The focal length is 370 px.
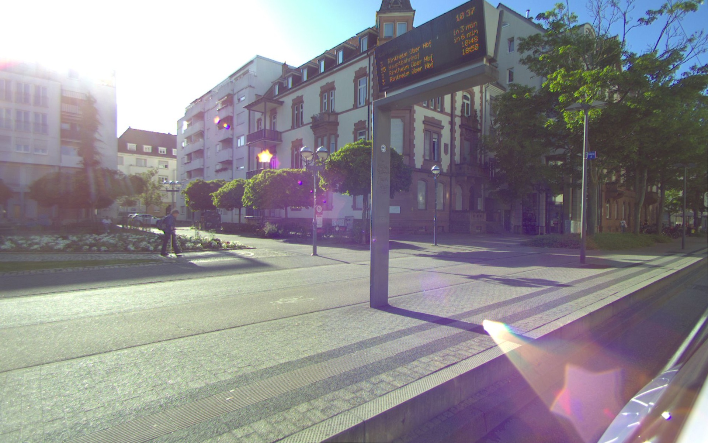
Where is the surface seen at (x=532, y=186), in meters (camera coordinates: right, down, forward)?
(16.99, -2.71, 33.92)

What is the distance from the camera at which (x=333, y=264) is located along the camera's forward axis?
11347 millimetres

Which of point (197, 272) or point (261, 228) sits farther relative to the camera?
point (261, 228)

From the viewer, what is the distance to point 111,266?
9718 mm

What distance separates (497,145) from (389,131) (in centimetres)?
2665

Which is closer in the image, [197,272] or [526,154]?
[197,272]

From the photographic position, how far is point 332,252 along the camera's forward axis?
556 inches

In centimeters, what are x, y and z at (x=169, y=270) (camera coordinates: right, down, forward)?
(-462, 132, 937)

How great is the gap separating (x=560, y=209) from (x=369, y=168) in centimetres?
2499

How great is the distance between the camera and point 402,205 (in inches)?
1071

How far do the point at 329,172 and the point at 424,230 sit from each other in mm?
12622

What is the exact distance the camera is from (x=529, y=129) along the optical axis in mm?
19590

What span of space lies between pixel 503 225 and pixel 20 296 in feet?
102

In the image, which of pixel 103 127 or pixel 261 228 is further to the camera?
pixel 103 127

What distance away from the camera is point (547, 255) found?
12.6 meters

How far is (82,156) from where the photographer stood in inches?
1654

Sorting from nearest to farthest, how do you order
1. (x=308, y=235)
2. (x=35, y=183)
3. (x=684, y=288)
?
(x=684, y=288) → (x=308, y=235) → (x=35, y=183)

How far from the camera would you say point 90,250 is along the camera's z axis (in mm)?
12829

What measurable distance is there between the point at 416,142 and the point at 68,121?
41.0 m

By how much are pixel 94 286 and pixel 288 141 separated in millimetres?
30526

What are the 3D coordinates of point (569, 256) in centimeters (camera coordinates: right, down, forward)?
(751, 127, 1245)

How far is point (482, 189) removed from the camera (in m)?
33.6

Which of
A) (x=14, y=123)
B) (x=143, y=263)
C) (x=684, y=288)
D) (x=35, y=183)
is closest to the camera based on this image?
(x=684, y=288)
